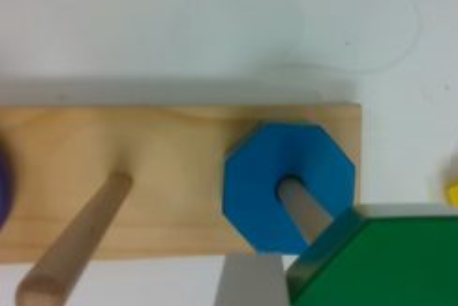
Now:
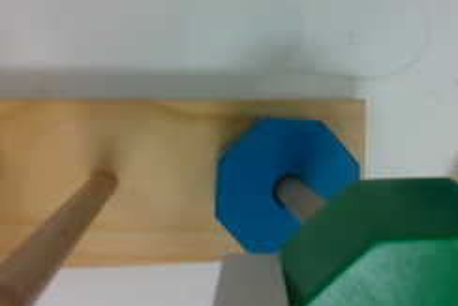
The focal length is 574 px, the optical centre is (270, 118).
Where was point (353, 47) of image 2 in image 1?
[350, 55]
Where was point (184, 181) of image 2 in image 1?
[194, 180]
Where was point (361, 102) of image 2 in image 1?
[357, 106]
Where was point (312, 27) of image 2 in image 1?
[312, 36]
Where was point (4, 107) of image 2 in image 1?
[29, 114]
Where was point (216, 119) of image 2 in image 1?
[223, 123]
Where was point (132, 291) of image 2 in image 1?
[146, 282]
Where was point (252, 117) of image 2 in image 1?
[256, 121]
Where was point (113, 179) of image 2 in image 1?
[129, 179]
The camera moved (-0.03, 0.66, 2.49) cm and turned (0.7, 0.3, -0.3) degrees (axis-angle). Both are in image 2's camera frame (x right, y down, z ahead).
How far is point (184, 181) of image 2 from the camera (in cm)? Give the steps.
Match in image 1: (194, 180)
Lens distortion: small
Corrected for the turn = (194, 180) rotated by (-0.7, -0.3, 0.3) degrees = (190, 187)
Disparity in x = 190 - 184 = 6 px, too small to triangulate
Depth by eye ≈ 31.3 cm
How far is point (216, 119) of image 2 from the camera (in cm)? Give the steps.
Match in image 1: (223, 123)
Lens distortion: small
Corrected for the turn = (223, 123) rotated by (-0.7, -0.3, 0.3) degrees = (220, 130)
Disparity in y = 130 - 119 = 11 px
Pixels from centre = 130 - 118 = 12 px
Depth = (focal length × move down - pixels from centre × move ahead) / disparity = (574 × 0.66 - 12 × 2.49) / 11 = (378.84 - 29.88) / 11 = 348.96 / 11 = 31.7 cm
